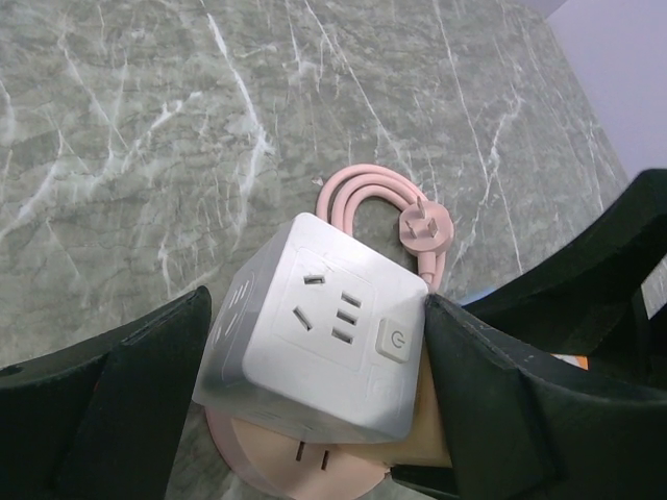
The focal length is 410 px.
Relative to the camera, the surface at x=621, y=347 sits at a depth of 15.1cm.
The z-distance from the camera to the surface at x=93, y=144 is 19.2cm.
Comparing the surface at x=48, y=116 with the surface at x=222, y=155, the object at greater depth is the surface at x=222, y=155.
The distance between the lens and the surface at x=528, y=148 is 46.1cm.
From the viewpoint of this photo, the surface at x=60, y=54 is 19.9cm away.
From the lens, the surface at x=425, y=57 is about 40.1cm away.
